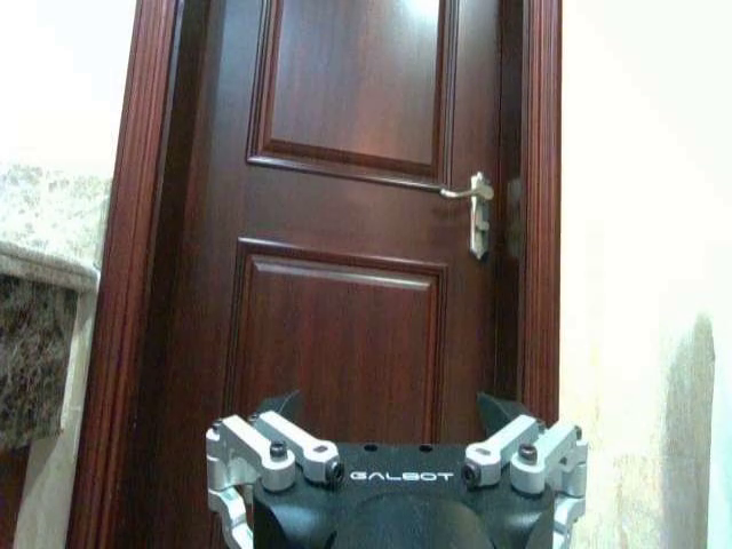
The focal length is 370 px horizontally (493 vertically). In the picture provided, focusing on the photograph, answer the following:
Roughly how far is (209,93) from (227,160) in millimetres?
118

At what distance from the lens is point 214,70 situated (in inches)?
31.46

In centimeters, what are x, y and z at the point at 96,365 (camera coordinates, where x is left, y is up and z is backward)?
(45.1, -11.1, -60.5)

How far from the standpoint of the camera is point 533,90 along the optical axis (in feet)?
2.525

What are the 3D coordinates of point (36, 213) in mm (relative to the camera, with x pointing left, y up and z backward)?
(563, 78, -622)

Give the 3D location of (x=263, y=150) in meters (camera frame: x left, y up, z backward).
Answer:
(0.230, 0.202, -0.796)

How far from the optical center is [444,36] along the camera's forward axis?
0.880m

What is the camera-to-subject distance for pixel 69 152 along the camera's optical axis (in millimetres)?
648

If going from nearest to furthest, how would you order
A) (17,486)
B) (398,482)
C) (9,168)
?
(398,482), (17,486), (9,168)

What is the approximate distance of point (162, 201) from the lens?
675 millimetres

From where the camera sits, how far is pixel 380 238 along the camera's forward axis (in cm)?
80.9

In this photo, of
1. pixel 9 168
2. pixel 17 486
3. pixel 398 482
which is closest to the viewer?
pixel 398 482

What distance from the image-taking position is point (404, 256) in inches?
31.93

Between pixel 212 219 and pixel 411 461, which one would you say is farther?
pixel 212 219

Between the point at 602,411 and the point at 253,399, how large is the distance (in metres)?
0.686

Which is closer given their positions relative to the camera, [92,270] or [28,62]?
[92,270]

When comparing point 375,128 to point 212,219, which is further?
point 375,128

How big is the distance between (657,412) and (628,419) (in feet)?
0.212

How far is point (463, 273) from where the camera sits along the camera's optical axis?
82.1 centimetres

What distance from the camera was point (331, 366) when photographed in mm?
769

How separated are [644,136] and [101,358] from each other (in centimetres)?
110.6

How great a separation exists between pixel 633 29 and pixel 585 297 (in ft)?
1.588

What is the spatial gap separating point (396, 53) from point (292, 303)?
49.3 cm
